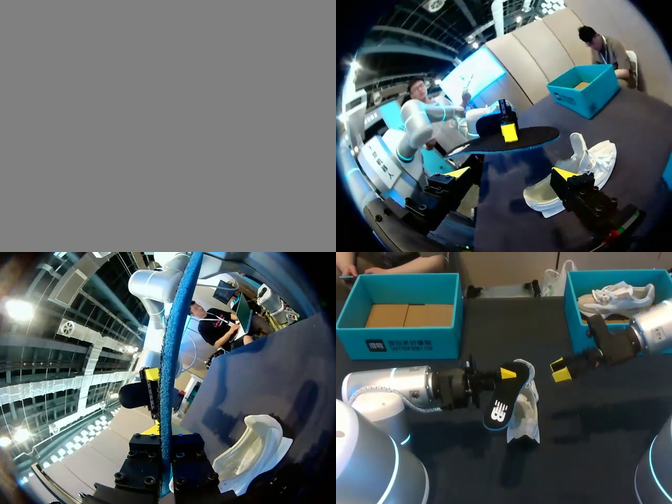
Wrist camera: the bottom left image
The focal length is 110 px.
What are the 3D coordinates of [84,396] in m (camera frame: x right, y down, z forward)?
(-4.120, 0.781, 4.427)

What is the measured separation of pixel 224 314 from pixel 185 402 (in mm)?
1469

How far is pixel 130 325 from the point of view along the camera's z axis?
587.7 cm

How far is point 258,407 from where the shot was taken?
22.9 cm

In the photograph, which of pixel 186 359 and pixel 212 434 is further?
pixel 186 359

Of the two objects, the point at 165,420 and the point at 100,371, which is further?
the point at 100,371

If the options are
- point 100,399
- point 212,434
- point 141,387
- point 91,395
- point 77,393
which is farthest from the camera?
point 100,399

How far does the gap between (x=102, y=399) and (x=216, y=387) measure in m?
7.457

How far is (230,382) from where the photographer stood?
18.64 inches

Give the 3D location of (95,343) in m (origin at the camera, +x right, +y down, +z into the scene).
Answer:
(-3.063, -1.590, 3.887)

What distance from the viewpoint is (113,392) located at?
23.406ft

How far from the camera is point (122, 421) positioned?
2.392 metres

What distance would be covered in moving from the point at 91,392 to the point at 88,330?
360.7 cm

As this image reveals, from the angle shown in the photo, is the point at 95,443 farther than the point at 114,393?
No

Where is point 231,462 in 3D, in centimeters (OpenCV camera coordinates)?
(13.2, 16.6, 15.1)

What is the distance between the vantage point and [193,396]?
1773mm

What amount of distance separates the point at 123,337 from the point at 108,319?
1675 millimetres

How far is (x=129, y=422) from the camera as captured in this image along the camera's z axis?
2.423 m

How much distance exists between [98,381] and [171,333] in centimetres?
621.4

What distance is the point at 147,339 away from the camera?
6.389 feet

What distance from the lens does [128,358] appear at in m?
7.018

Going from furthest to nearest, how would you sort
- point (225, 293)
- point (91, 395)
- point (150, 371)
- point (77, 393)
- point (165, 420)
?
point (91, 395)
point (77, 393)
point (225, 293)
point (150, 371)
point (165, 420)

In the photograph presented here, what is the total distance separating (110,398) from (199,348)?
6.866 meters
